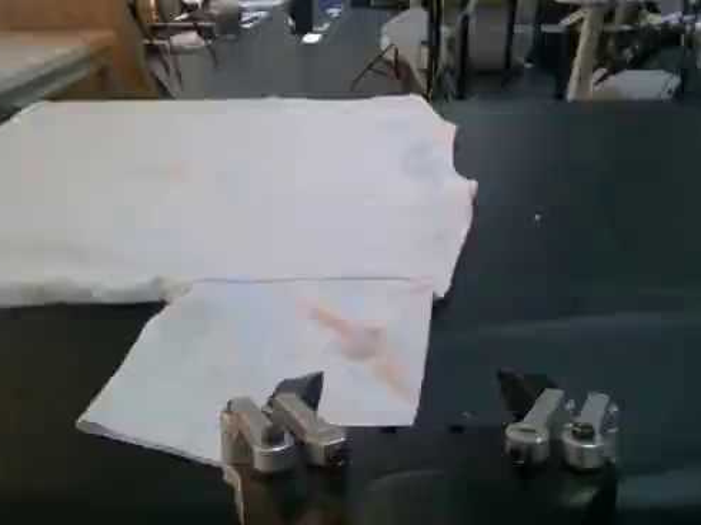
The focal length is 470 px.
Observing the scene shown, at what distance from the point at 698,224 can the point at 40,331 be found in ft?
1.91

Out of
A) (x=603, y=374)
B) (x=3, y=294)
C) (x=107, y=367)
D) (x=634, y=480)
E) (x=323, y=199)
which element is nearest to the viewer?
(x=634, y=480)

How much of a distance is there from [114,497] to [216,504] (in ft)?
0.18

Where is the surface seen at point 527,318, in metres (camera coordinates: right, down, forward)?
(0.134, 0.043, 0.341)

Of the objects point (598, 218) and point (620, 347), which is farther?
point (598, 218)

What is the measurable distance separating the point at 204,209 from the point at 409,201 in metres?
0.21

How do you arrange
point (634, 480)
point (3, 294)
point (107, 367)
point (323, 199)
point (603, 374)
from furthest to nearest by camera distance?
point (323, 199)
point (3, 294)
point (107, 367)
point (603, 374)
point (634, 480)

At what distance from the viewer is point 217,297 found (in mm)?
372

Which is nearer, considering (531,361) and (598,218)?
(531,361)

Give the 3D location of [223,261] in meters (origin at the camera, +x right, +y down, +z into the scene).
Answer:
(-0.109, 0.000, 0.413)

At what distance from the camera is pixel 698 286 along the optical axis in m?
0.35

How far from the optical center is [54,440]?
287 millimetres

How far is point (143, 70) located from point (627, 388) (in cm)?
127.9

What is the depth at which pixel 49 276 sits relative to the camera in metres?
0.41

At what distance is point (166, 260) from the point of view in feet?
1.37

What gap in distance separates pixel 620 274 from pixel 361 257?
0.722ft

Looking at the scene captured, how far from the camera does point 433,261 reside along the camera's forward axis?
1.284ft

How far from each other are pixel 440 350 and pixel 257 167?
350mm

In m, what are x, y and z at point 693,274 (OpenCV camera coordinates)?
(0.285, 0.010, 0.361)

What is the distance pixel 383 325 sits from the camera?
330 millimetres

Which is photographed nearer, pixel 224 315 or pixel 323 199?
pixel 224 315

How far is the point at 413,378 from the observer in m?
0.29

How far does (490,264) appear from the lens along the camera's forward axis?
401 mm
